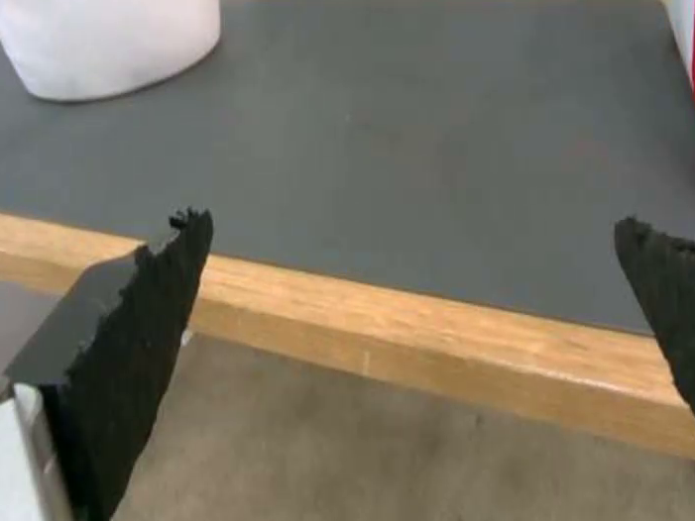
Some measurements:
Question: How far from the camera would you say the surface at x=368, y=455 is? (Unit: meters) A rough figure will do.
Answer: About 1.12 m.

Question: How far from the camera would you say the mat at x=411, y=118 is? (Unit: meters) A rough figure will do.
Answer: About 0.39 m.

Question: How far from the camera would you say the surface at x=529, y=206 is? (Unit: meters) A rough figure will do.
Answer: About 0.30 m.

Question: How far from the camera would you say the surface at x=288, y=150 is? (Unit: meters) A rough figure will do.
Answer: About 0.38 m.

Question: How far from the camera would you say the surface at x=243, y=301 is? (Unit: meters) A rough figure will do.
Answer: About 0.28 m.

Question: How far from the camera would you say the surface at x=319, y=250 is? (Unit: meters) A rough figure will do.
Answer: About 0.30 m.

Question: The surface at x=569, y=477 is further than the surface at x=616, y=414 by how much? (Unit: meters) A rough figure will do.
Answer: 0.81 m farther.

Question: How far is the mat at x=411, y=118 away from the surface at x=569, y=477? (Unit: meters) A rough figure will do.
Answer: I get 0.88 m.

